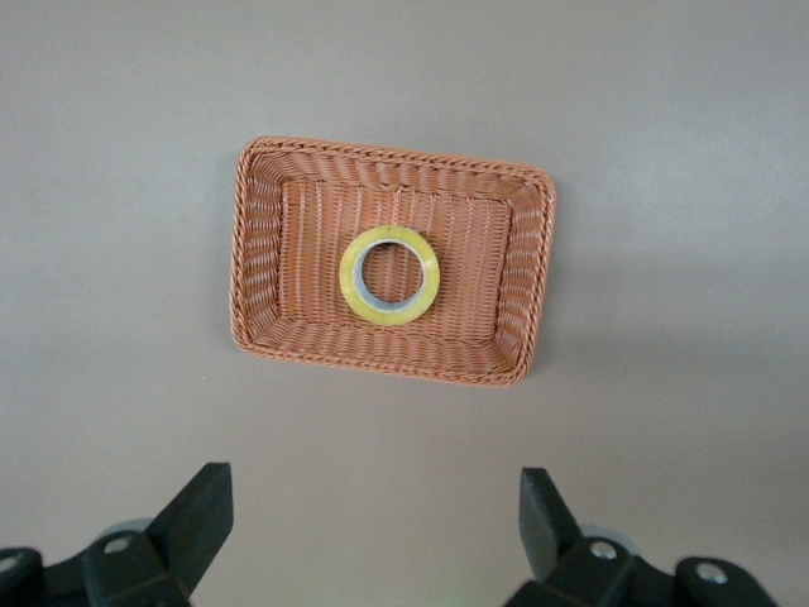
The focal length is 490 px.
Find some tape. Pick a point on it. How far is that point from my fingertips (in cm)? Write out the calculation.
Where the fingertips would meet: pixel (377, 494), depth ~ 16.4 cm
Tape: pixel (431, 275), depth ~ 54.3 cm
Forward = object depth - fingertip depth = 54.3 - 16.4 = 37.9 cm
Right of the fingertips ~ 3.6 cm
Down from the fingertips ~ -10.0 cm
Distance = sqrt(forward**2 + right**2 + down**2) = sqrt(37.9**2 + 3.6**2 + (-10.0)**2) = 39.4 cm
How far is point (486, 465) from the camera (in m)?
0.632
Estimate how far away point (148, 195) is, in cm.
59.2
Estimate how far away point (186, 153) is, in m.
0.582
